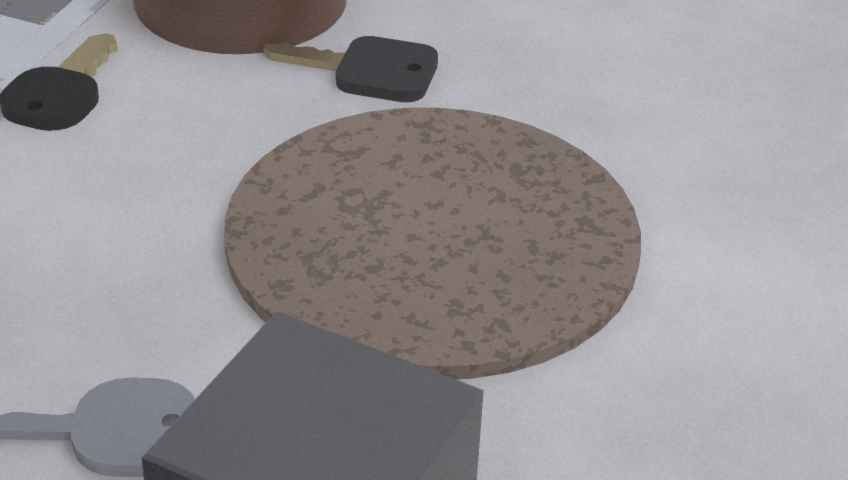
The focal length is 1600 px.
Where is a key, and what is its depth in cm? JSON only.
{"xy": [369, 66], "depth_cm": 43.1}
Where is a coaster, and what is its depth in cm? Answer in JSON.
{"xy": [436, 238], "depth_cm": 37.3}
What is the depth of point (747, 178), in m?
0.402
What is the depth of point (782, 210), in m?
0.392
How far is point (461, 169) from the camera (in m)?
0.394
